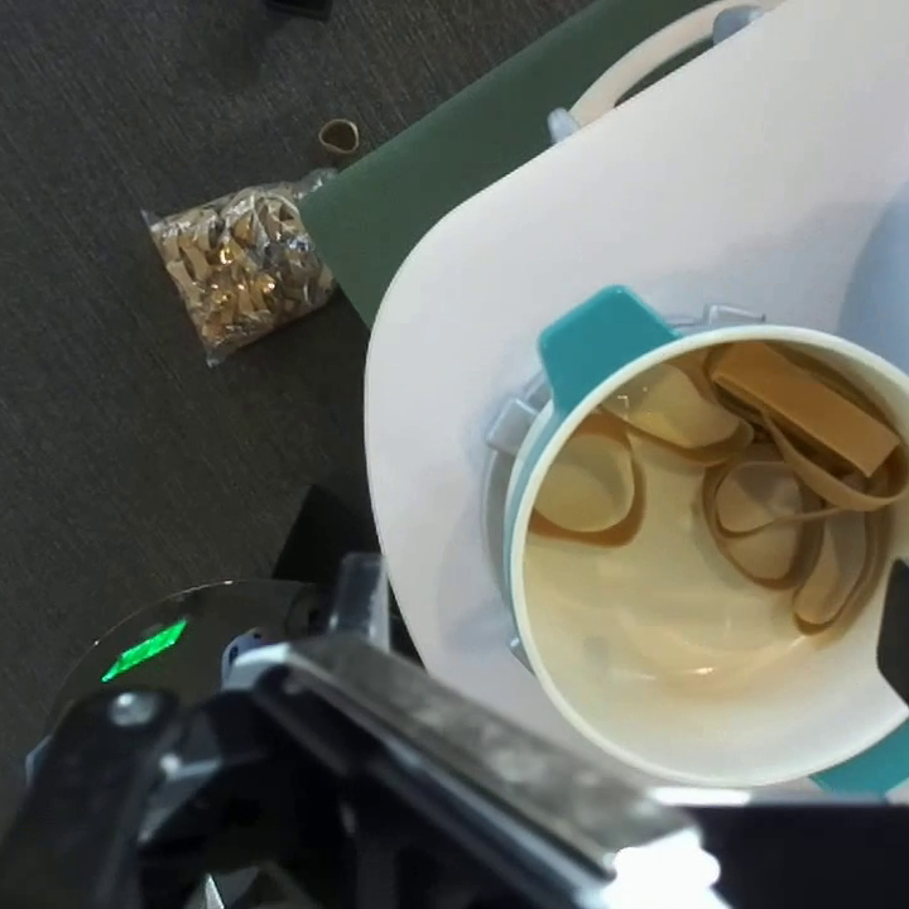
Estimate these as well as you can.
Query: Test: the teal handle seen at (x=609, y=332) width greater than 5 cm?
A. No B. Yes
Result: A
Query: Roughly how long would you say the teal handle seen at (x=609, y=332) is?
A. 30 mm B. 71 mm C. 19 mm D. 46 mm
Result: A
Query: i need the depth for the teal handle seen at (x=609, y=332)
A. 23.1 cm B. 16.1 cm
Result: A
